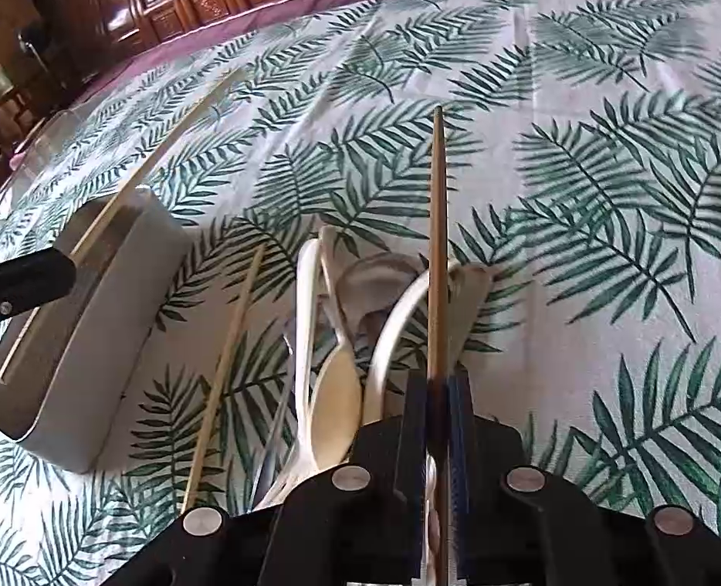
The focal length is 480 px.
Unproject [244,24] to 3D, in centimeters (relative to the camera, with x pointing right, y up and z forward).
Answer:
(-34.8, 72.7, 114.0)

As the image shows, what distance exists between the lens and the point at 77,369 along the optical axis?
0.258 metres

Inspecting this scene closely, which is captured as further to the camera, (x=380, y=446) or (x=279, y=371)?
(x=279, y=371)

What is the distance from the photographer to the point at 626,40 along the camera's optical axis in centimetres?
33.1

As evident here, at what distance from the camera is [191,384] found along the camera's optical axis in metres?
0.274

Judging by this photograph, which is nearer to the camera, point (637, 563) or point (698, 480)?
point (637, 563)

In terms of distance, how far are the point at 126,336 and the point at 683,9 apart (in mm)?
581

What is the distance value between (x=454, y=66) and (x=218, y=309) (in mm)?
287

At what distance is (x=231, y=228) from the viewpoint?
0.351m

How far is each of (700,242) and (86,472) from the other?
15.59 inches

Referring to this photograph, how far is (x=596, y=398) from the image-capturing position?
18.3cm

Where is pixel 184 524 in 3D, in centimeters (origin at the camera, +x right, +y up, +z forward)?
(-3.2, -4.0, 7.2)

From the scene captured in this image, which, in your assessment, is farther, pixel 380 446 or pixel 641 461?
pixel 641 461

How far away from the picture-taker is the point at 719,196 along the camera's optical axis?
0.693 ft

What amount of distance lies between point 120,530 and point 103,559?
2.4 centimetres

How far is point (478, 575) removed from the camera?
0.067 metres

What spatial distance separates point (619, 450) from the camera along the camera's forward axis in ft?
0.546

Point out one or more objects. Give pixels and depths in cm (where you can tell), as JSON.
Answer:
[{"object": "leaf-print tablecloth", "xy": [710, 227], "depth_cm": 20.4}, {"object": "brown chopstick", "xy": [436, 242]}]
